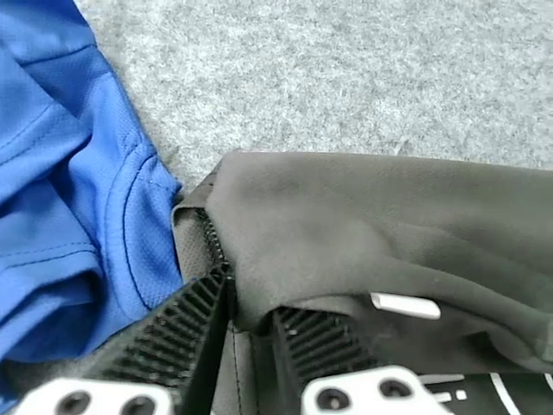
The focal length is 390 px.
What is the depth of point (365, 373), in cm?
7.7
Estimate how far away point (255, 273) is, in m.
0.117
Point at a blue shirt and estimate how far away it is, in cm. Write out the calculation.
Location: (69, 173)
Edges: (90, 30), (90, 350)
Apparent span = 350 − 30 = 320 px
Physical span ≈ 13.6 cm
Distance from the camera = focal length × physical span ÷ apparent span = 390 × 13.6 ÷ 320 = 16.6 cm
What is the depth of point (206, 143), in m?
0.177
